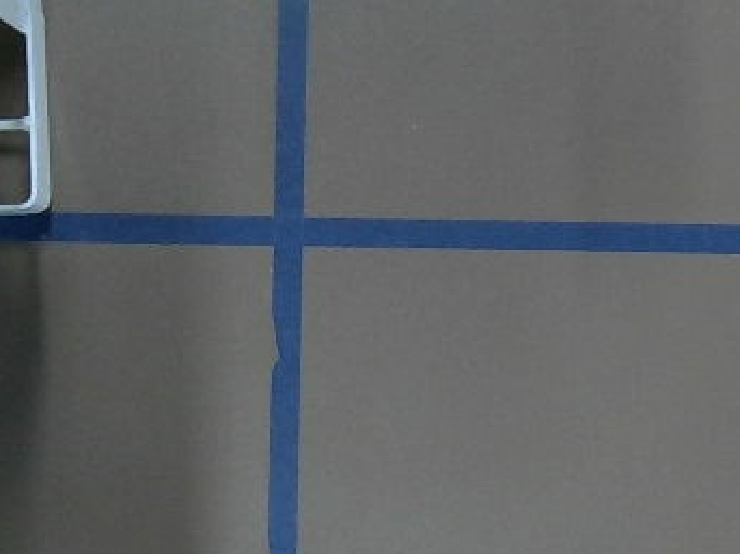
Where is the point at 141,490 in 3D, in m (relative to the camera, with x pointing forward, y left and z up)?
(0.334, 0.077, -0.072)

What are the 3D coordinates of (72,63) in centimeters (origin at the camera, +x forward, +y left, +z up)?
(33.5, 9.8, 7.0)

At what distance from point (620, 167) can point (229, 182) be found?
131 millimetres

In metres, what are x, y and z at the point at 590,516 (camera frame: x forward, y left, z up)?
(0.334, -0.075, -0.081)

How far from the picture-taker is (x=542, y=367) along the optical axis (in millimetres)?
334

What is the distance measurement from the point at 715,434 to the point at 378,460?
0.114 m

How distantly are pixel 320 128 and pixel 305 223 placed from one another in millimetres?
32

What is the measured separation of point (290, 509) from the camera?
13.14 inches

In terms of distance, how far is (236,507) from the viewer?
1.095 ft

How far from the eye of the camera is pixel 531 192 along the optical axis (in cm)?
33.5

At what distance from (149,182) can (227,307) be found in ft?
0.160

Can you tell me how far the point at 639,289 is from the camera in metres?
0.335

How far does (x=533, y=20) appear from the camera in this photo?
33.6 cm

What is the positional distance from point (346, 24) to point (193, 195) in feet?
0.250

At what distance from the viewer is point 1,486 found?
33.4cm

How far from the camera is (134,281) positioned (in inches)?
13.17

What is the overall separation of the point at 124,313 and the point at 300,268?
61 mm

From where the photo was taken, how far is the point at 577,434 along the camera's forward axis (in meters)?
0.334
